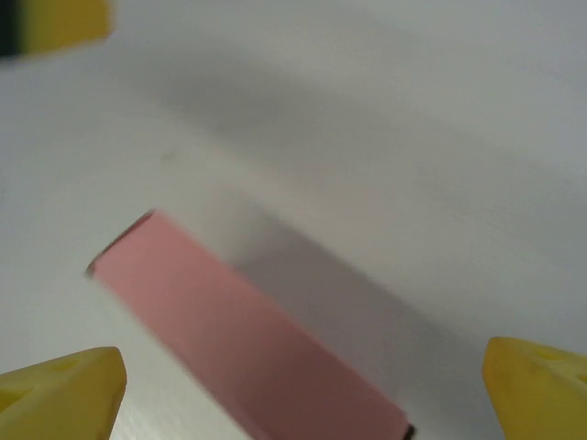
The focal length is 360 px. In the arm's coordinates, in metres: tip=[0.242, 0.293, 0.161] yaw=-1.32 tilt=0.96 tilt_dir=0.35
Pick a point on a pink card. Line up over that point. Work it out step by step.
Pink card: pixel (282, 385)
Spot straight below the gripper: (316, 372)
Offset right in the image ≈ -0.012 m
Offset up in the image ≈ -0.004 m
Image right, in the arm's axes = (cos(yaw), sin(yaw)) = (cos(-1.32), sin(-1.32)) = (0.248, -0.969)
Image up, in the arm's axes = (-sin(yaw), cos(yaw)) = (0.969, 0.248)
Move = offset right × image right + offset up × image up = -0.012 × (0.248, -0.969) + (-0.004) × (0.969, 0.248) = (-0.007, 0.011) m
Goal = tip + move = (0.242, 0.293) + (-0.007, 0.011) = (0.235, 0.304) m
Distance to move = √((-0.007)² + 0.011²) = 0.013 m
Lined up before moving (within 0.02 m)? 0.013 < 0.02, so yes
